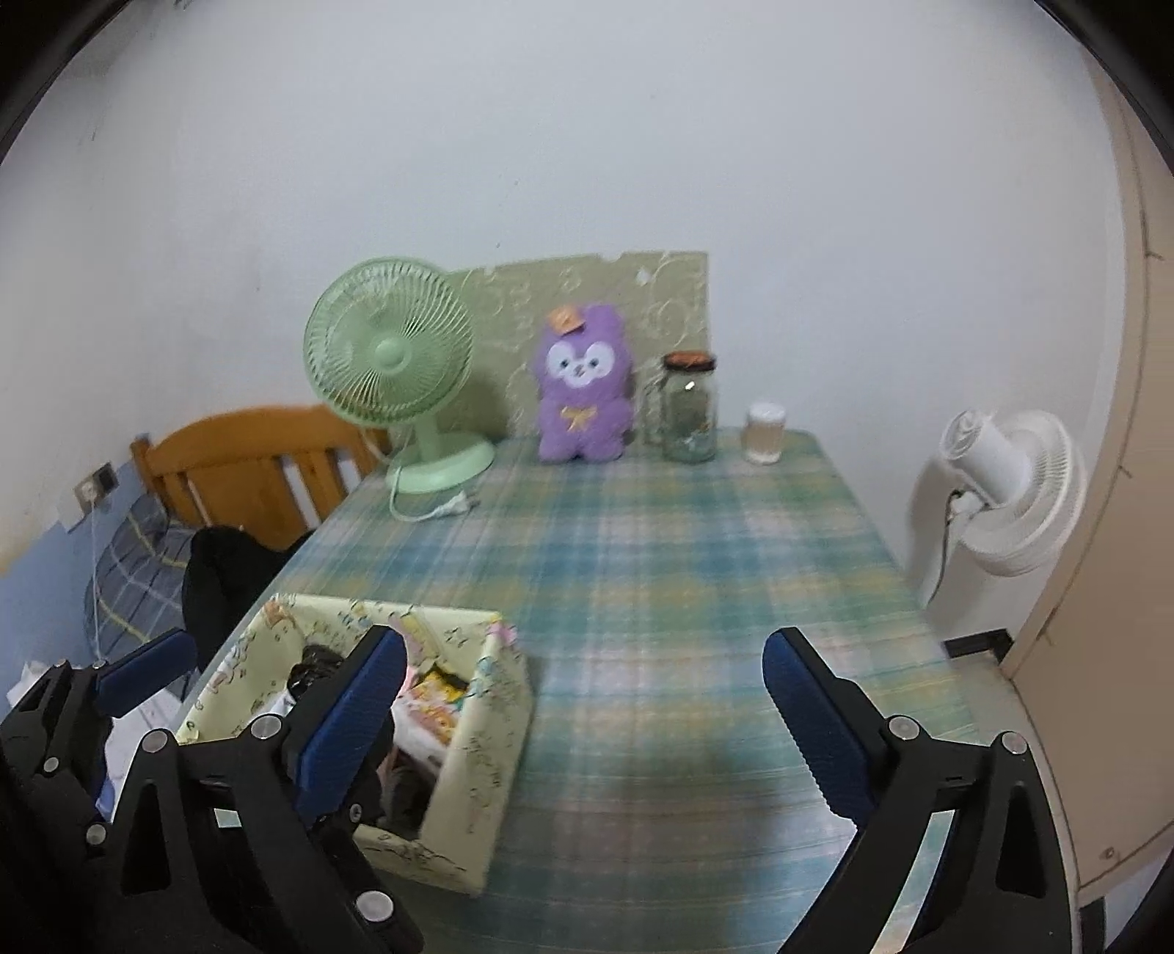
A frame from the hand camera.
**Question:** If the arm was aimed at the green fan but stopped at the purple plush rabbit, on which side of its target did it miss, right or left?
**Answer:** Right

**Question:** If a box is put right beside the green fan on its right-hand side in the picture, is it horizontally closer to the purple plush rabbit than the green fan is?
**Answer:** Yes

